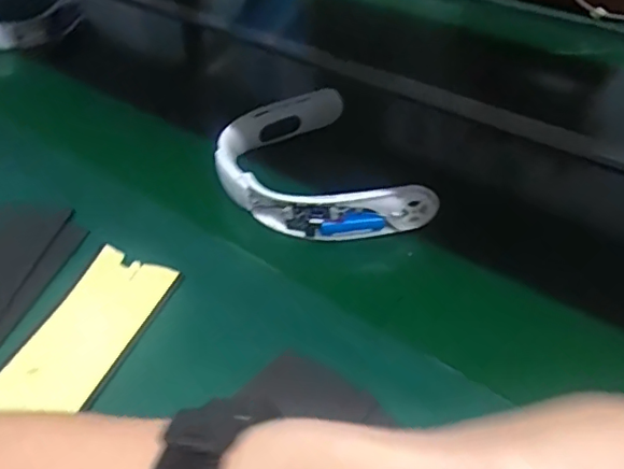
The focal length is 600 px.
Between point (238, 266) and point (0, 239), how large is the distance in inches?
8.85

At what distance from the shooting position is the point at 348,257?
591 millimetres

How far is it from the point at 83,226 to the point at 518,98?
99.0 centimetres

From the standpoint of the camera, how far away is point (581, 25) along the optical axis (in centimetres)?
101.6

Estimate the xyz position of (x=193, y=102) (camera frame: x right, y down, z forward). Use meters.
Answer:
(-0.385, -0.427, 1.935)

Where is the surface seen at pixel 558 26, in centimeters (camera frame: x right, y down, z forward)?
(42.9, -36.2, 103.9)

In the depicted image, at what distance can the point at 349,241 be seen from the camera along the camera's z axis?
583 mm

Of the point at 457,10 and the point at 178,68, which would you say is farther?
the point at 178,68

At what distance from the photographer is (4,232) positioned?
21.98 inches

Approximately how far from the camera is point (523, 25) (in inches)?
41.90

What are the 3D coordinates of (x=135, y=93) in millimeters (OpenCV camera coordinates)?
(-535, -428, 1807)

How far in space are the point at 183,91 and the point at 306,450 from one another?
186.4 centimetres

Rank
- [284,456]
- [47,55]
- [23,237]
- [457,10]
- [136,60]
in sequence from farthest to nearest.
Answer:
[136,60], [457,10], [47,55], [23,237], [284,456]

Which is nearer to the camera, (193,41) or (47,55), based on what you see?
(47,55)

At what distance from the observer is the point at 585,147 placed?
2.509 feet

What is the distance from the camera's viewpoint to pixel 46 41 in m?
0.99

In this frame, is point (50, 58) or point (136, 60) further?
point (136, 60)

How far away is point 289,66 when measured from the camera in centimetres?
184.2

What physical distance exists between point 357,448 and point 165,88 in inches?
72.64

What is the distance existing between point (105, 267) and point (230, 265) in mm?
110

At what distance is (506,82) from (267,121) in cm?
74.9

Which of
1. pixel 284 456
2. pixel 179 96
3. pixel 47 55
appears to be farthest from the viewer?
pixel 179 96

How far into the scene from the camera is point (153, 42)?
169.9 cm
